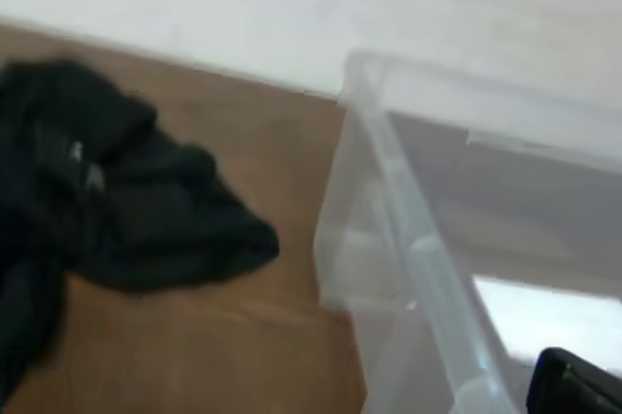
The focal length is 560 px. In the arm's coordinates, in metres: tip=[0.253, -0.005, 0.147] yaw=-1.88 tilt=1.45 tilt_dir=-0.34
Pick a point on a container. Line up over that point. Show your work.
Container: at (545, 222)
Where the gripper would land: below the image
Error right in the image ≈ 0.249 m
Error up in the image ≈ 0.264 m
Image right, in the arm's axes = (cos(yaw), sin(yaw)) = (cos(-1.88), sin(-1.88)) = (-0.304, -0.953)
Image up, in the arm's axes = (-sin(yaw), cos(yaw)) = (0.953, -0.304)
Move = error right × image right + error up × image up = 0.249 × (-0.304, -0.953) + 0.264 × (0.953, -0.304) = (0.176, -0.318) m
New position = tip + move = (0.253, -0.005) + (0.176, -0.318) = (0.429, -0.323) m
Length of the move = √(0.176² + (-0.318)²) = 0.363 m
Lined up to begin with (within 0.02 m)? 0.363 ≥ 0.02, so no
